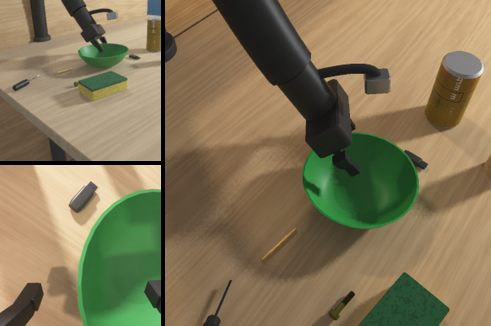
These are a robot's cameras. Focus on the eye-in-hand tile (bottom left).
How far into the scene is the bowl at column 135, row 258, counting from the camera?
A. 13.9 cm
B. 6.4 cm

A.

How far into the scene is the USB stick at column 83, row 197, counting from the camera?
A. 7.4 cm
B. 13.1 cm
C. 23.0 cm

B.

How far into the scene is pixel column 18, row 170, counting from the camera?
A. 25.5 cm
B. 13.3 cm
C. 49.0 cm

B.

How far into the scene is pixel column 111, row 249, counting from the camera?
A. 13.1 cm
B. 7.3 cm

A.

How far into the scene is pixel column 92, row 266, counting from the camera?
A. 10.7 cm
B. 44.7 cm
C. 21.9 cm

A.

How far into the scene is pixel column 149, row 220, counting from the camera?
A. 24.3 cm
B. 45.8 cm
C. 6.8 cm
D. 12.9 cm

D.

